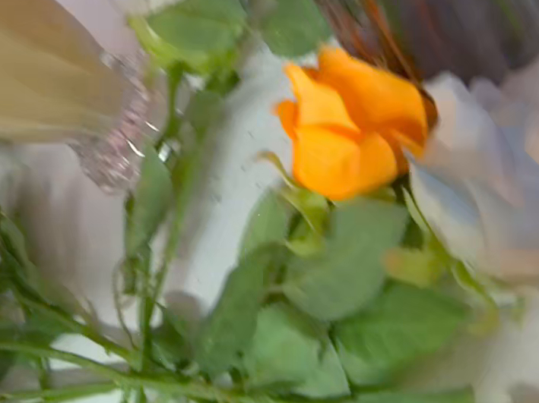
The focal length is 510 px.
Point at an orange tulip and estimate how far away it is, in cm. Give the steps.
Location: (353, 123)
Edges: (334, 48), (374, 189)
Size in the image = sqrt((374 - 334)^2 + (189 - 48)^2) = 147 px
Physical size: about 5.5 cm
Distance from the camera = focal length * physical size / size in the image = 510 * 5.5 / 147 = 19.1 cm
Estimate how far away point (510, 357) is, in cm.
19.1
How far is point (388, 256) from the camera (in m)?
0.18
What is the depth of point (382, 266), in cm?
19.4
